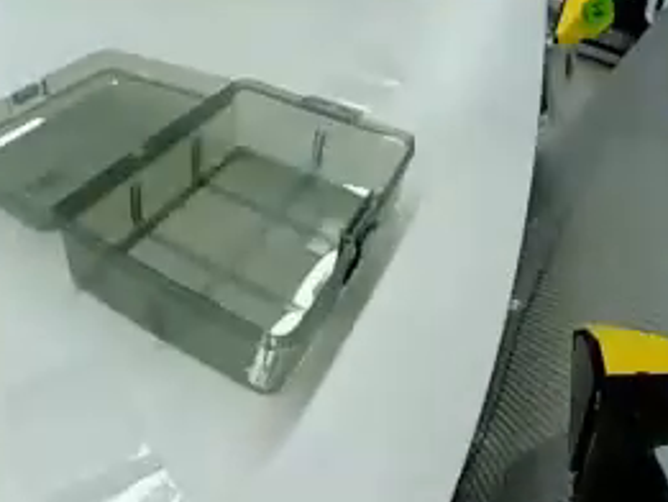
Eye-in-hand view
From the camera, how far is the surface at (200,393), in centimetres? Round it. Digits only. 21
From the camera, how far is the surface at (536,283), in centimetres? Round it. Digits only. 31
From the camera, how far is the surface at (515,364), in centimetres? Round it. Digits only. 26
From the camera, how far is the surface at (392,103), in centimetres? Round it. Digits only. 42
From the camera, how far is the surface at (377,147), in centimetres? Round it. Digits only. 30
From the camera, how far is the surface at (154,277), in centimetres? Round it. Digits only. 20
